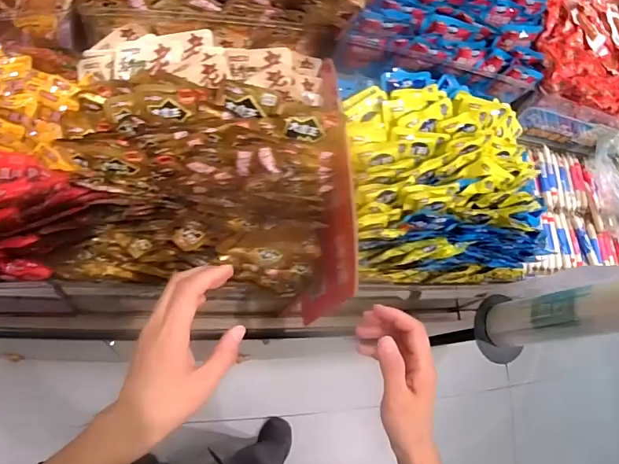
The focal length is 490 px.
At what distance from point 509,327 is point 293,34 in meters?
0.441

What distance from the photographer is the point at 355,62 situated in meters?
0.563

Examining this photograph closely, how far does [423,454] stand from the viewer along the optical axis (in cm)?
36.0

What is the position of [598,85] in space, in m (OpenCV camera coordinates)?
(0.415, -0.224, 0.594)

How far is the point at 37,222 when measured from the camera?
1.368 ft

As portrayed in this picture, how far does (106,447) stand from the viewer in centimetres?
30.0

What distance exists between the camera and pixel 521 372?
150.1 centimetres

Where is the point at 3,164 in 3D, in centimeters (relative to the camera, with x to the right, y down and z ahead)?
(-27.6, -6.6, 37.0)

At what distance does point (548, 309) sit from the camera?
19.56 inches

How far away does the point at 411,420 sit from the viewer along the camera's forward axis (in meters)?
0.359

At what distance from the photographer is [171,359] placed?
313 millimetres

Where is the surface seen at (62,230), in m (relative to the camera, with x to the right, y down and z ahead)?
(-0.237, -0.005, 0.423)

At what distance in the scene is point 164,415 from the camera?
0.310m
